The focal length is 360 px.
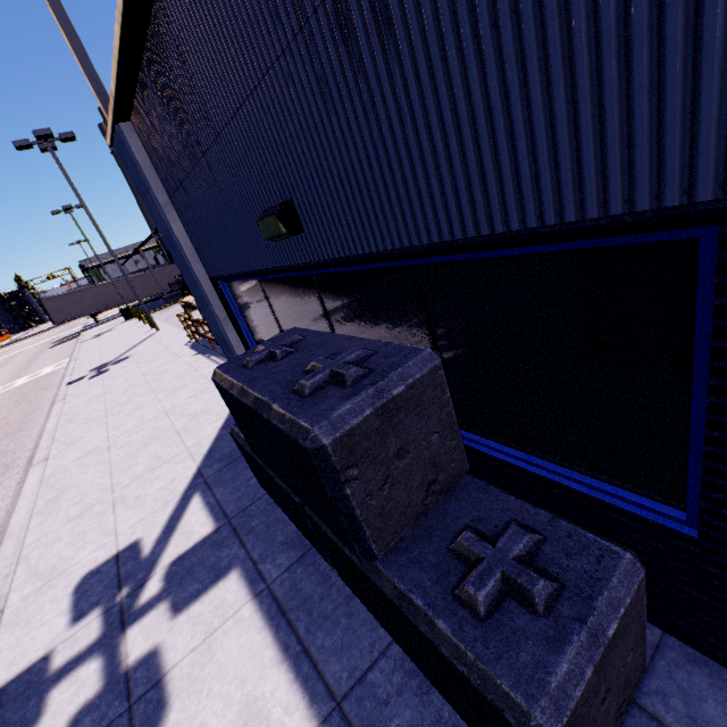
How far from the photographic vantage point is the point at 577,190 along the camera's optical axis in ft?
4.71

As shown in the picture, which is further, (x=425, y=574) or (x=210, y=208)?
(x=210, y=208)

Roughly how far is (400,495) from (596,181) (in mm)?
1774

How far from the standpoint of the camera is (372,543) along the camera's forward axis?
80.6 inches

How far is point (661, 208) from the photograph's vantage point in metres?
1.27

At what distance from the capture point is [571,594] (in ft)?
5.56

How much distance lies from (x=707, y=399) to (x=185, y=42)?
443 cm

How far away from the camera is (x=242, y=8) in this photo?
2381 millimetres

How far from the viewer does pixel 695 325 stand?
139 cm

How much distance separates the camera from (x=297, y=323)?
15.2 feet

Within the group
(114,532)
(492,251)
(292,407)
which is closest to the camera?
(492,251)

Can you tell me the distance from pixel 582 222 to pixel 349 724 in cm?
317

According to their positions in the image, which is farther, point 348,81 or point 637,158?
point 348,81

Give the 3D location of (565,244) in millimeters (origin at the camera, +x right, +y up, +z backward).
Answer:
(895, 527, -1613)

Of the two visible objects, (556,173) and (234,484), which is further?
(234,484)

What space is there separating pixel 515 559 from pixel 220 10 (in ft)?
13.1

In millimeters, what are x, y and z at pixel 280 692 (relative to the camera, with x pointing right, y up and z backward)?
(-601, -2368, -2617)

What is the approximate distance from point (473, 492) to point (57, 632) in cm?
455

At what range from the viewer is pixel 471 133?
1642 millimetres

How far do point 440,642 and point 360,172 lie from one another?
2628 millimetres

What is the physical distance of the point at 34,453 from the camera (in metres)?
9.48

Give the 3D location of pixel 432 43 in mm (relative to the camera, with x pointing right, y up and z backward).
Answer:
(299, 1392, -1582)

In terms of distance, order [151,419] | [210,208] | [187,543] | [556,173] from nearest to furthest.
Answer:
1. [556,173]
2. [187,543]
3. [210,208]
4. [151,419]
